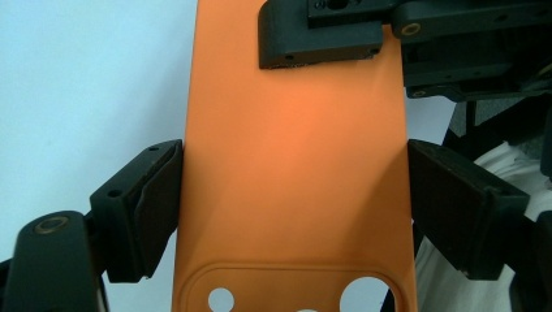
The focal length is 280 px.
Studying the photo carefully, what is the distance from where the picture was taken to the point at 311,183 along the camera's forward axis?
0.09 meters

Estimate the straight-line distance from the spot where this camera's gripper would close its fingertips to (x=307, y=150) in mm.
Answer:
24

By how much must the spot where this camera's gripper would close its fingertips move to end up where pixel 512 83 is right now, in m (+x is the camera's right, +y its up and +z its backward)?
(0.085, 0.031, -0.001)

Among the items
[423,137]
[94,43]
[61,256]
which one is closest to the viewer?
[61,256]

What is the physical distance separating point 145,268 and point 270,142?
0.05 m

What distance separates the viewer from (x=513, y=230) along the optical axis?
0.06 m

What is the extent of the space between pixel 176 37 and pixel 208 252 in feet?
0.61

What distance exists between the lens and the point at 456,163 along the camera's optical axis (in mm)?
75

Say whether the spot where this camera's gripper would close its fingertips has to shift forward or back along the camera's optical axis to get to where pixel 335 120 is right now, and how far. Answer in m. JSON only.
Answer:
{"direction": "back", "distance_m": 0.022}

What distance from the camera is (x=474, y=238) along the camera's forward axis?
6.4 centimetres

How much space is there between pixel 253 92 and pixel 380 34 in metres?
0.04

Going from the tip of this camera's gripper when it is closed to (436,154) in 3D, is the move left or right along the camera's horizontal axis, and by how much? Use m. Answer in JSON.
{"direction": "right", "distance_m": 0.036}

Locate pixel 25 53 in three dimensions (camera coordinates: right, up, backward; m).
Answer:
(-0.176, 0.072, -0.197)

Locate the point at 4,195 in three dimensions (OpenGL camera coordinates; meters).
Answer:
(-0.178, -0.026, -0.184)

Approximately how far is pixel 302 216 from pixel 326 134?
0.086ft

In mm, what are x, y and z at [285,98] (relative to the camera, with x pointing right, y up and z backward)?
(3, 19, -91)

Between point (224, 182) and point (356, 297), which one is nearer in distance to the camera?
point (224, 182)

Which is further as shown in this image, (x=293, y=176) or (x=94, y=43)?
(x=94, y=43)

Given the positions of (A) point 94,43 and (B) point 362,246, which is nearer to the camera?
(B) point 362,246

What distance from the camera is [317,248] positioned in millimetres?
82

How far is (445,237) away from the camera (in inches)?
2.85

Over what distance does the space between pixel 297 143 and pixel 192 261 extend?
0.05 m

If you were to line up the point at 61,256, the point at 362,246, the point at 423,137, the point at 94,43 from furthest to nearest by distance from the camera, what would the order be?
the point at 423,137 > the point at 94,43 > the point at 362,246 > the point at 61,256

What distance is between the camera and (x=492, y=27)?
3.22 inches

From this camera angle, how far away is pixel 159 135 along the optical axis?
20.3 centimetres

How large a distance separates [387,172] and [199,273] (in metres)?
0.06

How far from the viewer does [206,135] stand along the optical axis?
0.290ft
